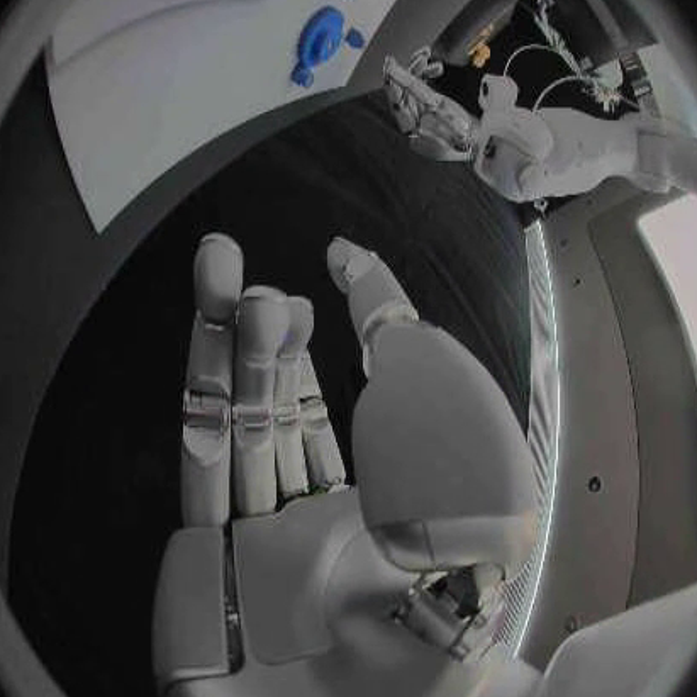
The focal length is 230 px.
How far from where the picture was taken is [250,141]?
0.235 meters

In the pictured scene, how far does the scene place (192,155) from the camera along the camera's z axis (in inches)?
6.26

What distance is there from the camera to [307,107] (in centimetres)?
28.3

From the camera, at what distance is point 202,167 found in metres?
0.189

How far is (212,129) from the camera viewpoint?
160 millimetres

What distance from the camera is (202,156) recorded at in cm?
17.5

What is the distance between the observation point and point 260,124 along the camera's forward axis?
8.68 inches

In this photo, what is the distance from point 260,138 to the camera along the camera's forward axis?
250mm
